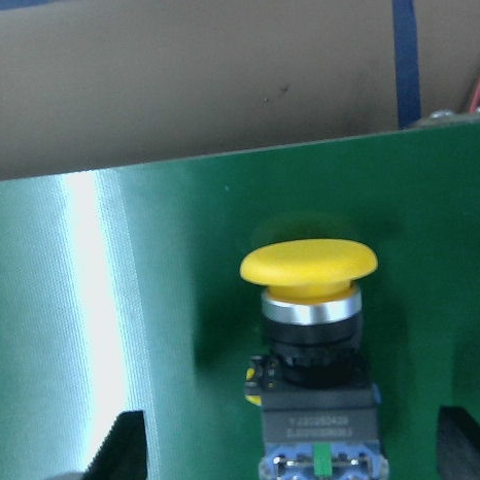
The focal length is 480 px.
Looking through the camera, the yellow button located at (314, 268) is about 5.4 inches away.
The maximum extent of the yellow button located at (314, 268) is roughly 1.7 inches.
